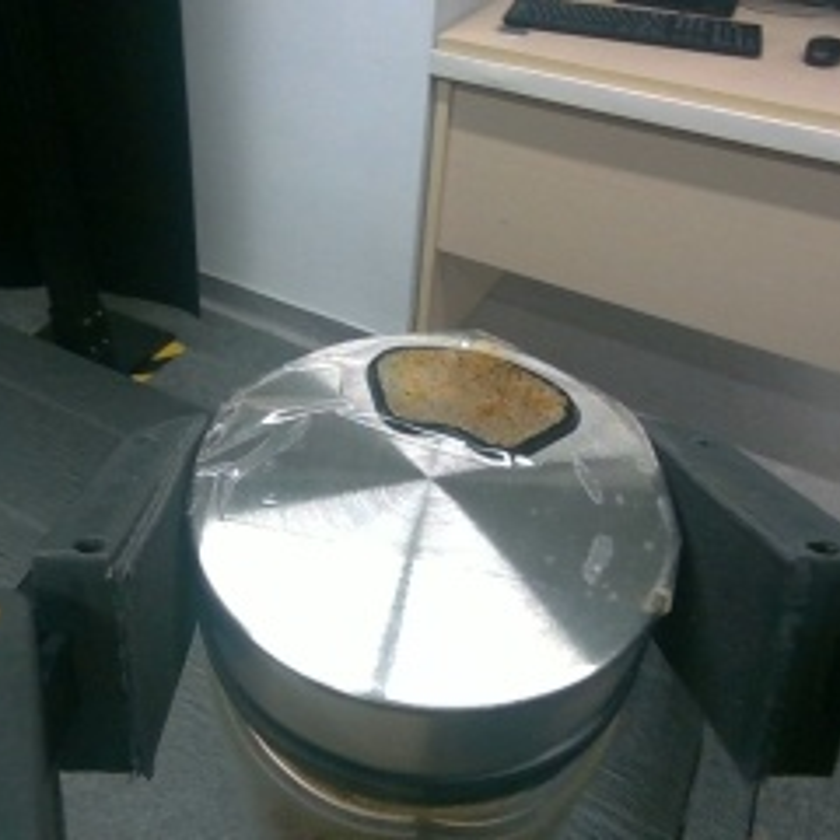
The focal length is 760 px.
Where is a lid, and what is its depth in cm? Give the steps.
Position in the image: (435, 519)
Opposite edges: (204, 577), (676, 545)
Apparent size = sqrt((676 - 204)**2 + (577 - 545)**2) = 473 px
Physical size ~ 5.4 cm
Depth = focal length * physical size / apparent size = 760 * 5.4 / 473 = 8.7 cm
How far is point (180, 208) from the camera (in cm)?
163.4
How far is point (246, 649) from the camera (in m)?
0.080
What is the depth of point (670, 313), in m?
1.487
